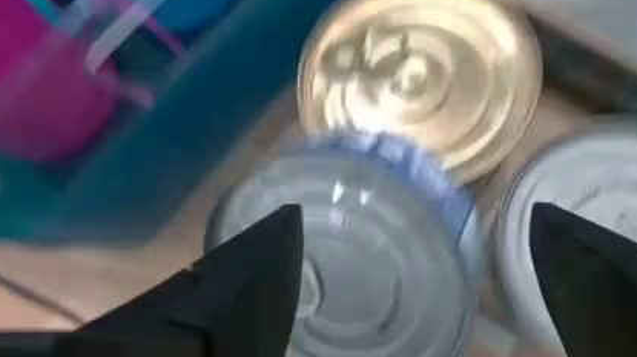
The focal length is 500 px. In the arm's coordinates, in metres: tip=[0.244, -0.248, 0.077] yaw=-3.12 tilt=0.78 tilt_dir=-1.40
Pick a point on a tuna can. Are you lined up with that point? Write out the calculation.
Tuna can: at (355, 281)
Where the gripper would land if it went straight down: (425, 230)
Error right in the image ≈ -0.017 m
Error up in the image ≈ -0.010 m
Image right, in the arm's axes = (cos(yaw), sin(yaw)) = (cos(-3.12), sin(-3.12)) = (-1.000, -0.022)
Image up, in the arm's axes = (-sin(yaw), cos(yaw)) = (0.022, -1.000)
Move = error right × image right + error up × image up = -0.017 × (-1.000, -0.022) + (-0.010) × (0.022, -1.000) = (0.017, 0.010) m
Goal = tip + move = (0.244, -0.248) + (0.017, 0.010) = (0.261, -0.238) m
Length of the move = √(0.017² + 0.010²) = 0.01972 m
Lined up (within 0.02 m)? 0.01972 < 0.02, so yes
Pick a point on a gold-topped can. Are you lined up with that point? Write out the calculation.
Gold-topped can: at (422, 68)
Where the gripper would land if it went straight down: (425, 230)
Error right in the image ≈ 0.000 m
Error up in the image ≈ 0.070 m
Image right, in the arm's axes = (cos(yaw), sin(yaw)) = (cos(-3.12), sin(-3.12)) = (-1.000, -0.022)
Image up, in the arm's axes = (-sin(yaw), cos(yaw)) = (0.022, -1.000)
Move = error right × image right + error up × image up = 0.000 × (-1.000, -0.022) + 0.070 × (0.022, -1.000) = (0.002, -0.070) m
Goal = tip + move = (0.244, -0.248) + (0.002, -0.070) = (0.246, -0.318) m
Length of the move = √(0.002² + (-0.070)²) = 0.070 m
Lined up (within 0.02 m)? 0.070 ≥ 0.02, so no
